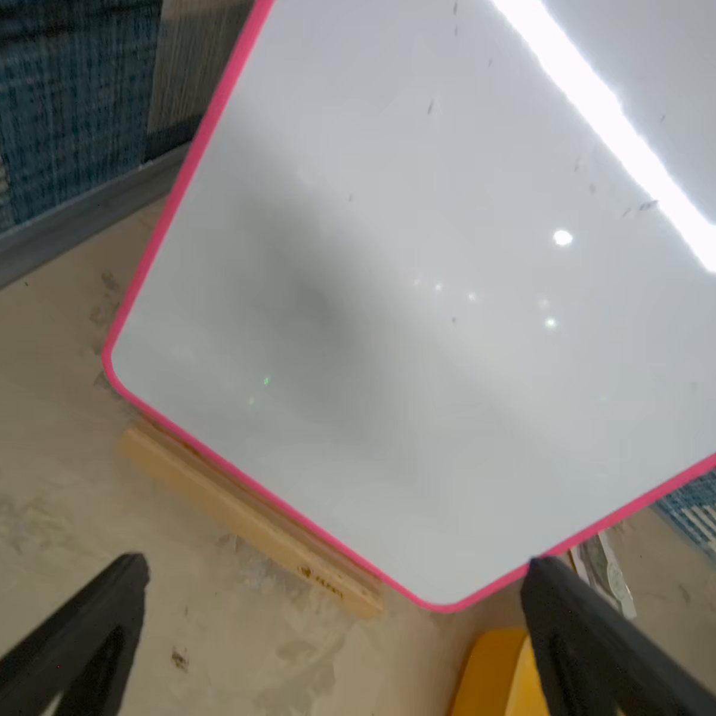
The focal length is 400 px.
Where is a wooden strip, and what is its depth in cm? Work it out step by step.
Pixel: (247, 515)
Edges: (127, 430), (381, 609)
Apparent span = √((381 − 127)² + (609 − 430)²) = 311 px
Physical span ≈ 18.7 cm
Distance = focal length × physical span ÷ apparent span = 400 × 18.7 ÷ 311 = 24.1 cm
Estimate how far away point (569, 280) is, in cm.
17.3
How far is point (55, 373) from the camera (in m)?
0.273
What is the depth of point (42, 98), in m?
0.283
